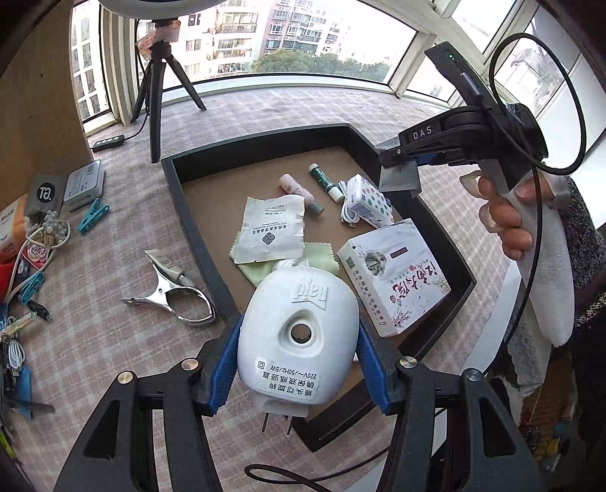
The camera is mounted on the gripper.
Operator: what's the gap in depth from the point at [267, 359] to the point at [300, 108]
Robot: Approximately 34.8 centimetres.
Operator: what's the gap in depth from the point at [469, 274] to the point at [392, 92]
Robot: Approximately 39.3 centimetres.
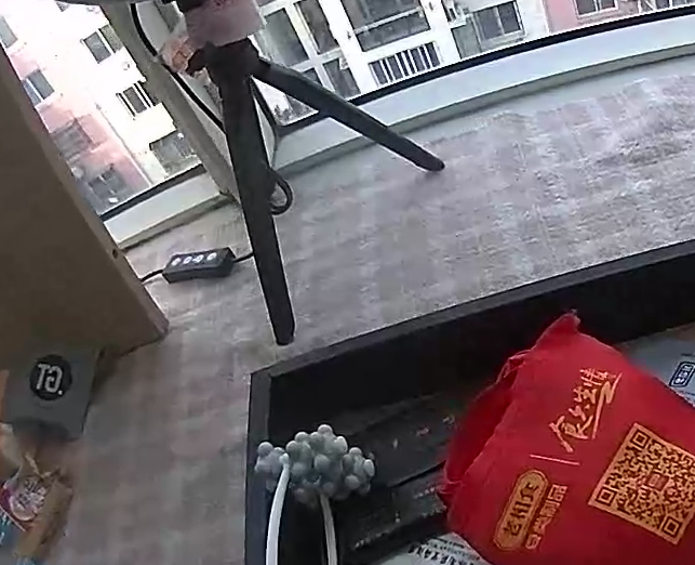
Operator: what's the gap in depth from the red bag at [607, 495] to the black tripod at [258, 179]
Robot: Approximately 18.1 centimetres.
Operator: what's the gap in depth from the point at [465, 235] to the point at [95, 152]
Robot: Approximately 18.8 centimetres.
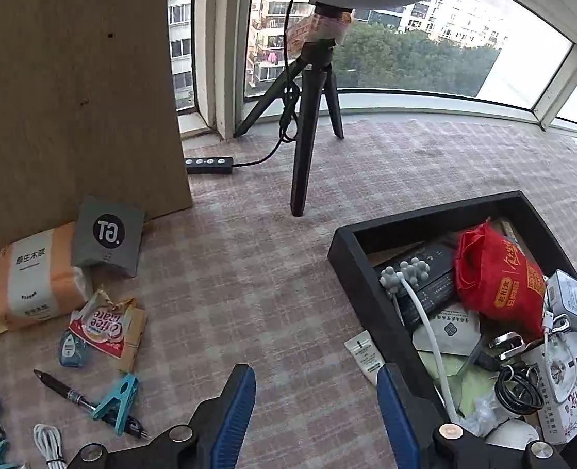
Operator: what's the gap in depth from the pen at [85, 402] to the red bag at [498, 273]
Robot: Approximately 5.0 centimetres.
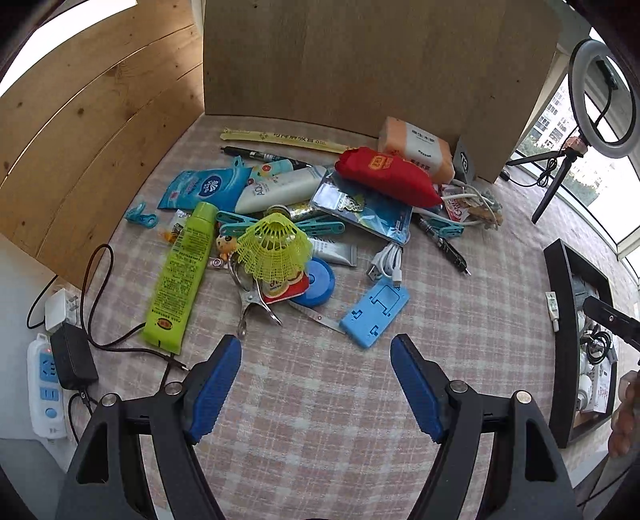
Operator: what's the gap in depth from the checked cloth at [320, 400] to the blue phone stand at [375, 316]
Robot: Approximately 2.8 centimetres.
